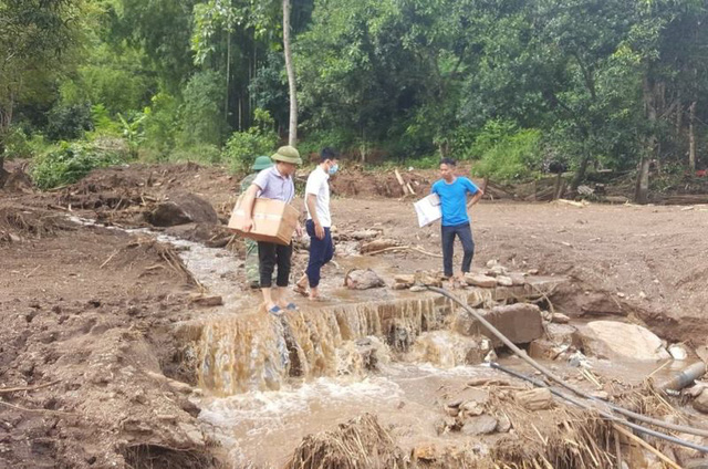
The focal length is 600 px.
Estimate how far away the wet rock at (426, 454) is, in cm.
470.7
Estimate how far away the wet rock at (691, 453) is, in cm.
544.9
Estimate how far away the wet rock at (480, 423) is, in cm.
515.2
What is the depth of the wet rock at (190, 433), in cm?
457.8
